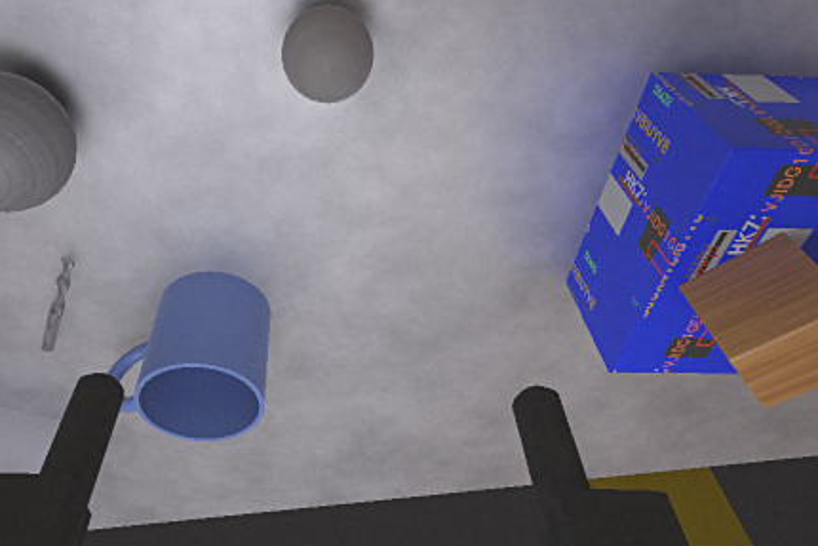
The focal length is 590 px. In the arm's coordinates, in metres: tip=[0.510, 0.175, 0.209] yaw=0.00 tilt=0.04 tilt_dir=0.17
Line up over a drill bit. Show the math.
Drill bit: pixel (58, 307)
Where the gripper would land: (315, 80)
Error right in the image ≈ -0.170 m
Error up in the image ≈ -0.177 m
Image right, in the arm's axes = (cos(yaw), sin(yaw)) = (cos(0.00), sin(0.00)) = (1.000, 0.000)
Image up, in the arm's axes = (-sin(yaw), cos(yaw)) = (0.000, 1.000)
Move = error right * image right + error up * image up = -0.170 * (1.000, 0.000) + (-0.177) * (0.000, 1.000) = (-0.170, -0.177) m
Target = tip + move = (0.510, 0.175) + (-0.170, -0.177) = (0.340, -0.002) m
Distance to move = sqrt((-0.170)^2 + (-0.177)^2) = 0.245 m
Lined up before moving (within 0.02 m)? 0.245 >= 0.02, so no
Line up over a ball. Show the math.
Ball: pixel (328, 54)
Where the gripper would land: (315, 80)
Error right in the image ≈ 0.006 m
Error up in the image ≈ 0.011 m
Image right, in the arm's axes = (cos(yaw), sin(yaw)) = (cos(0.00), sin(0.00)) = (1.000, 0.000)
Image up, in the arm's axes = (-sin(yaw), cos(yaw)) = (0.000, 1.000)
Move = error right * image right + error up * image up = 0.006 * (1.000, 0.000) + 0.011 * (0.000, 1.000) = (0.006, 0.011) m
Target = tip + move = (0.510, 0.175) + (0.006, 0.011) = (0.516, 0.186) m
Distance to move = sqrt(0.006^2 + 0.011^2) = 0.013 m
Lined up before moving (within 0.02 m)? 0.013 < 0.02, so yes
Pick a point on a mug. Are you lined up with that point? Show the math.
Mug: pixel (210, 337)
Where the gripper would land: (315, 80)
Error right in the image ≈ -0.059 m
Error up in the image ≈ -0.150 m
Image right, in the arm's axes = (cos(yaw), sin(yaw)) = (cos(0.00), sin(0.00)) = (1.000, 0.000)
Image up, in the arm's axes = (-sin(yaw), cos(yaw)) = (0.000, 1.000)
Move = error right * image right + error up * image up = -0.059 * (1.000, 0.000) + (-0.150) * (0.000, 1.000) = (-0.059, -0.150) m
Target = tip + move = (0.510, 0.175) + (-0.059, -0.150) = (0.451, 0.025) m
Distance to move = sqrt((-0.059)^2 + (-0.150)^2) = 0.161 m
Lined up (within 0.02 m)? 0.161 >= 0.02, so no
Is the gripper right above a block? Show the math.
Block: pixel (763, 316)
Where the gripper would land: (315, 80)
Error right in the image ≈ 0.198 m
Error up in the image ≈ -0.072 m
Image right, in the arm's axes = (cos(yaw), sin(yaw)) = (cos(0.00), sin(0.00)) = (1.000, 0.000)
Image up, in the arm's axes = (-sin(yaw), cos(yaw)) = (0.000, 1.000)
Move = error right * image right + error up * image up = 0.198 * (1.000, 0.000) + (-0.072) * (0.000, 1.000) = (0.198, -0.072) m
Target = tip + move = (0.510, 0.175) + (0.198, -0.072) = (0.708, 0.103) m
Distance to move = sqrt(0.198^2 + (-0.072)^2) = 0.211 m
Lined up (within 0.02 m)? 0.211 >= 0.02, so no
